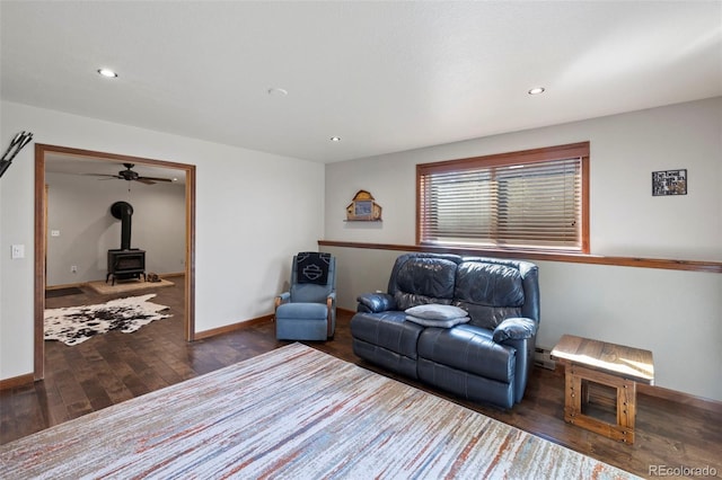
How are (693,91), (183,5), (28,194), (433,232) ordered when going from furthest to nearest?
(433,232) → (28,194) → (693,91) → (183,5)

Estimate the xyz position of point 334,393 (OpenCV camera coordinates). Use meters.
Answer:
(-0.22, 1.26, 2.64)

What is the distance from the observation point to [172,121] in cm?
326

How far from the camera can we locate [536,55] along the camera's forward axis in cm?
197

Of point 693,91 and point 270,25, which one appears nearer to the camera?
point 270,25

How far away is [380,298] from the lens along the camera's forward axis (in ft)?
11.7

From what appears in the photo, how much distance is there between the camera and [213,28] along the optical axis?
5.71 ft

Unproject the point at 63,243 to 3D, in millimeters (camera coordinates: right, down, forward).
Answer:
(-6459, 86, 7031)

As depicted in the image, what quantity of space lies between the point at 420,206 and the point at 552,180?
1550mm

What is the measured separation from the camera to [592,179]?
310 cm

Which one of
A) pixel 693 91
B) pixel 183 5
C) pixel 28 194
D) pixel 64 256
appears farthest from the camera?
pixel 64 256

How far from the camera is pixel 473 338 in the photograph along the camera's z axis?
263cm

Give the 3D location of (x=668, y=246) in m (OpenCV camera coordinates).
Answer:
(2.60, 0.05, 2.74)

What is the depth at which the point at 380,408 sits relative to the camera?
96.3 inches

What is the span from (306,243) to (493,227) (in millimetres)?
2922

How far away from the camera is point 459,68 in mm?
2148

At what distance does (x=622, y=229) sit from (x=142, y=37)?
3932mm

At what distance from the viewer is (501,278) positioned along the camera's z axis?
3096 millimetres

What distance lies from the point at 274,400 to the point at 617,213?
3.41 metres

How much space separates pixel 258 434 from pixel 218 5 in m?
2.47

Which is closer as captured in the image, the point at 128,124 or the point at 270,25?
the point at 270,25

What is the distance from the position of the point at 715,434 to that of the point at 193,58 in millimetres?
4301

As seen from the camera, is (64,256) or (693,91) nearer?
(693,91)
